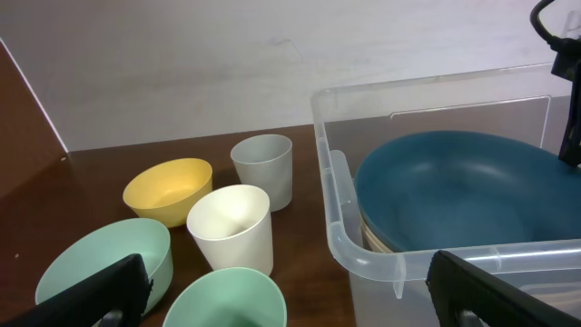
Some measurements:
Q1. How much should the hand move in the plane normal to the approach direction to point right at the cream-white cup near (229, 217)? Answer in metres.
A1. Left: 0.065 metres and down: 0.115 metres.

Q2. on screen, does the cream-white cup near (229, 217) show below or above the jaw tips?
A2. Above.

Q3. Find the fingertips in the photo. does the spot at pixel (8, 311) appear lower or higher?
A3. Lower.

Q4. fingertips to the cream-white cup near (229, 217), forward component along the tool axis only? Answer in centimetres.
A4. 18.3 centimetres.

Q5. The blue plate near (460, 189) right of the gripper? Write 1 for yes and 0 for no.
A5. 1

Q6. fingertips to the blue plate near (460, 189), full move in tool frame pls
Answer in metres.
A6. Right: 0.190 metres, down: 0.098 metres and forward: 0.212 metres.

